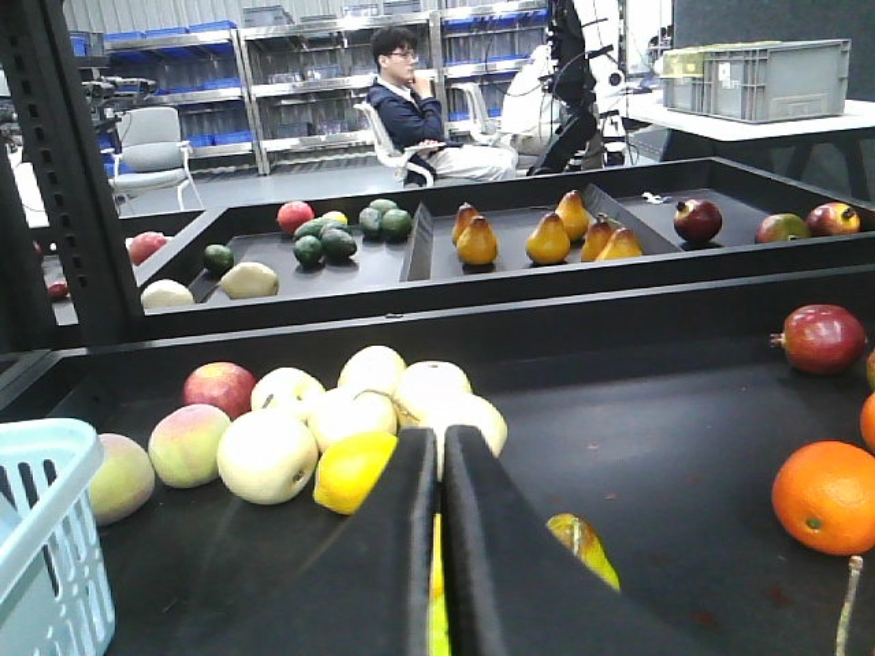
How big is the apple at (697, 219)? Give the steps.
Actual span ≈ 7.3 cm
Opposite edges: (697, 200), (697, 242)
Span in pixels = 242 - 200 = 42 px
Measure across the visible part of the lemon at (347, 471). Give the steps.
Actual span ≈ 7.0 cm
Opposite edges: (328, 507), (370, 431)
Span in pixels = √((370 - 328)² + (507 - 431)²) = 87 px
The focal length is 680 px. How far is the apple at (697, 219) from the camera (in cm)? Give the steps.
Depth = focal length · actual span / span in pixels = 680 · 7.3 / 42 = 118.2 cm
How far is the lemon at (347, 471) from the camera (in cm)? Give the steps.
Depth = focal length · actual span / span in pixels = 680 · 7.0 / 87 = 54.7 cm
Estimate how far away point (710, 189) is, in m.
1.58
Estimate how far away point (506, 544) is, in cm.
7.9
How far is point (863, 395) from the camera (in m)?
0.69
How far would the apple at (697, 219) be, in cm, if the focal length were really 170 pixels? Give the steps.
Depth = focal length · actual span / span in pixels = 170 · 7.3 / 42 = 29.5 cm
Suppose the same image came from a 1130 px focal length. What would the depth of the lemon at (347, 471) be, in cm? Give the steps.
Depth = focal length · actual span / span in pixels = 1130 · 7.0 / 87 = 90.9 cm
